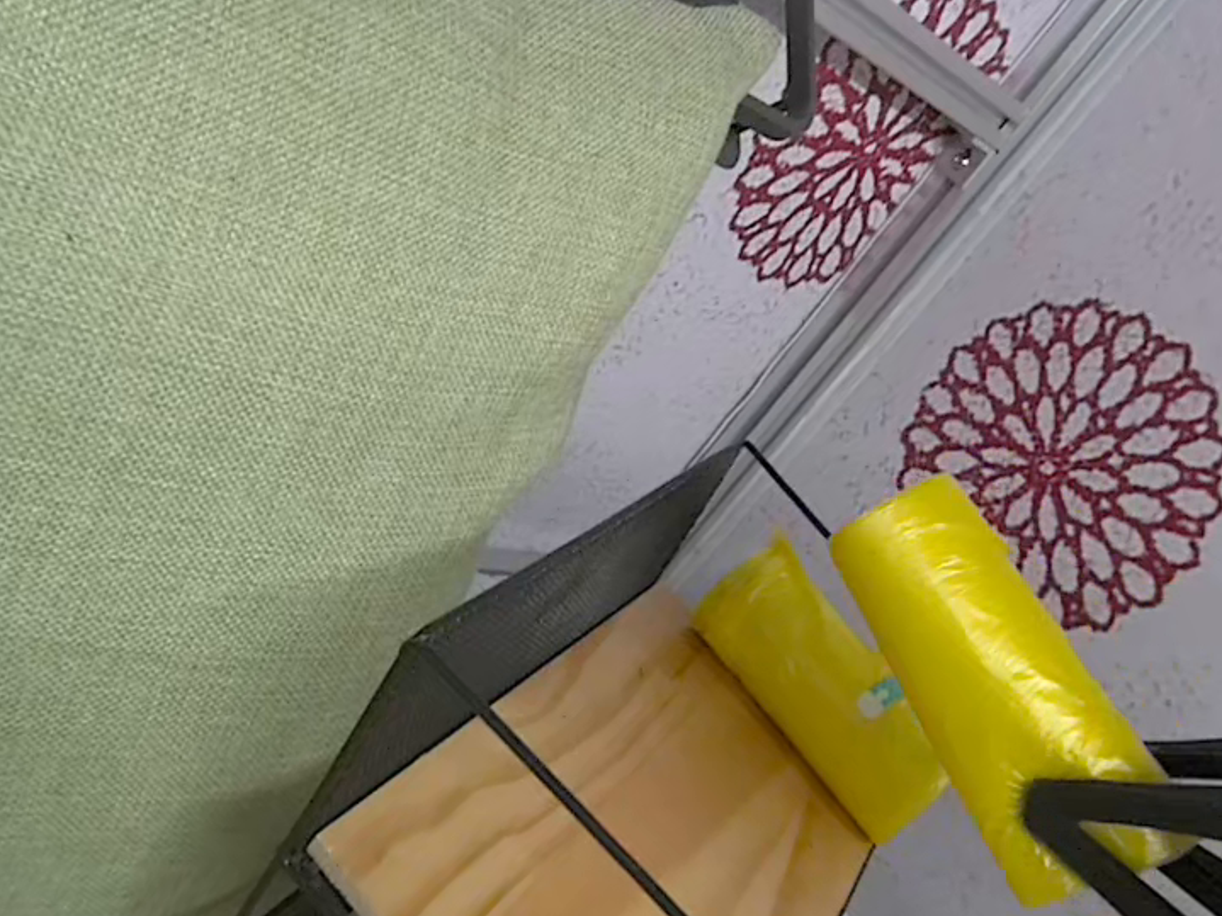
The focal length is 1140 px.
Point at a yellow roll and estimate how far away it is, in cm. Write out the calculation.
Pixel: (1007, 695)
Opposite edges: (925, 731), (1072, 645)
Apparent size = √((1072 − 925)² + (731 − 645)²) = 170 px
Real size ≈ 5.2 cm
Depth = focal length × real size / apparent size = 1140 × 5.2 / 170 = 34.9 cm
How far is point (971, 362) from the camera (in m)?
0.805
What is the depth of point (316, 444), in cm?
33.2
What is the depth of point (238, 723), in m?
0.367
